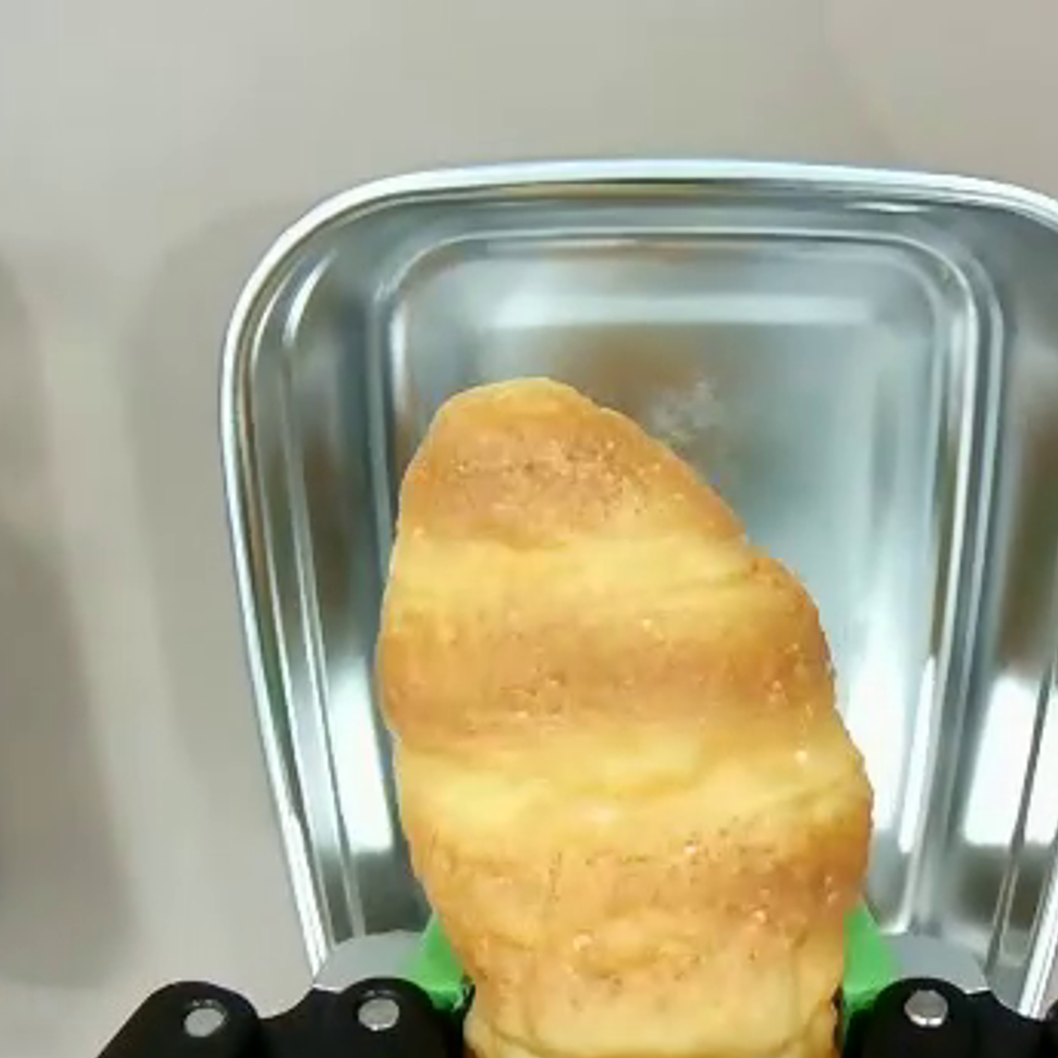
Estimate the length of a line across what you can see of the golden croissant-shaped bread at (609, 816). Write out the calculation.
Actual size ≈ 4.6 cm
Edge pixels: (413, 858), (866, 763)
Size in pixels = √((866 − 413)² + (858 − 763)²) = 463 px
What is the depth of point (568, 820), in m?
0.096
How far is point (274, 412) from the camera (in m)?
0.146
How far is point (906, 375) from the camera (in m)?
0.191
